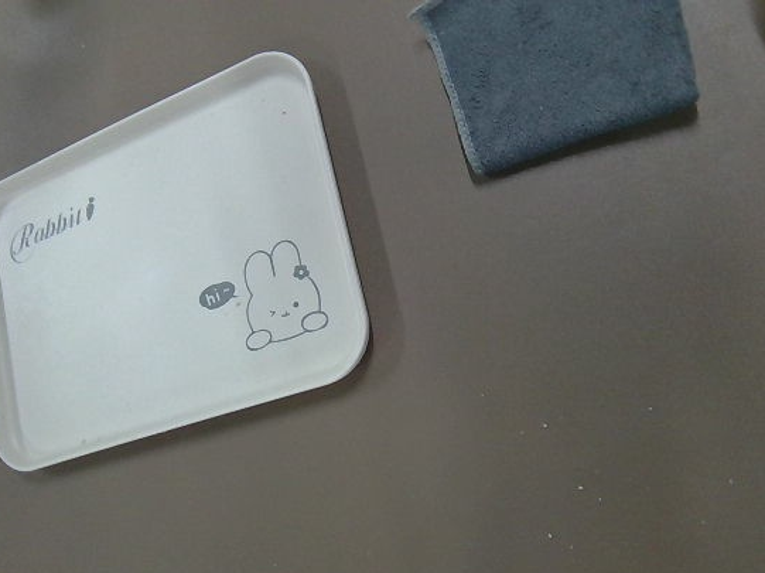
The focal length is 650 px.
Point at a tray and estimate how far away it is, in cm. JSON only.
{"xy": [163, 269], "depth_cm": 45.2}
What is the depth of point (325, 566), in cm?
39.3
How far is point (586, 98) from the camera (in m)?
0.35
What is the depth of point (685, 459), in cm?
32.9
